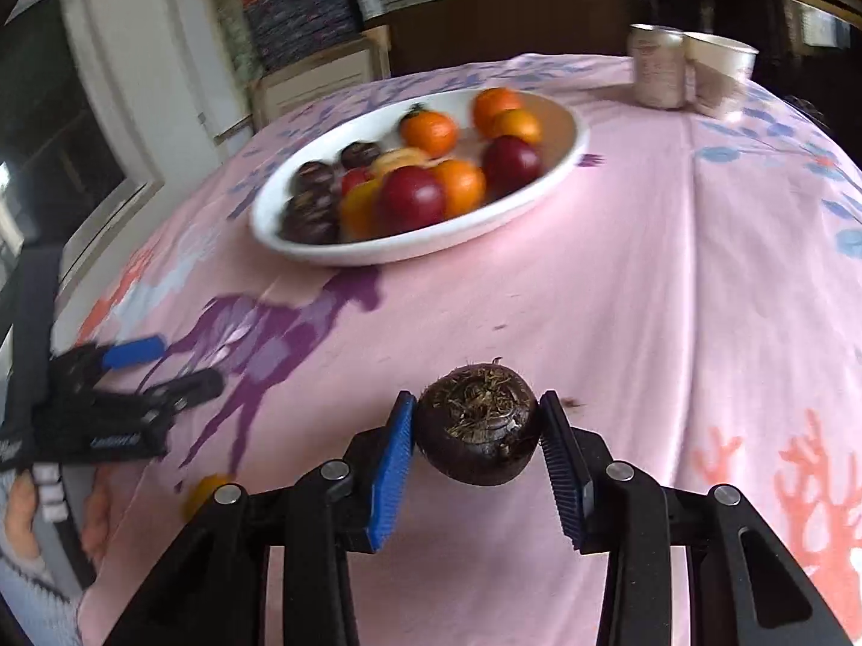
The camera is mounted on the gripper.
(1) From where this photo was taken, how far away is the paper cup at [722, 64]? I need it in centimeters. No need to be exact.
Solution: Estimated at 24 cm.
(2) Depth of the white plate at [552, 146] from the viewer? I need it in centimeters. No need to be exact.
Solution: It's roughly 25 cm from the lens.
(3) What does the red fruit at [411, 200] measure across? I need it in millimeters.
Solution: Something like 33 mm.
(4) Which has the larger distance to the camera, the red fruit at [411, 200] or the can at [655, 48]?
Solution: the can
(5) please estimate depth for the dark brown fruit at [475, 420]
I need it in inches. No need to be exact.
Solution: Its depth is about 4 in.
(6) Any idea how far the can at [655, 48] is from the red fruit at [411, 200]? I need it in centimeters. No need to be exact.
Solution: My estimate is 31 cm.
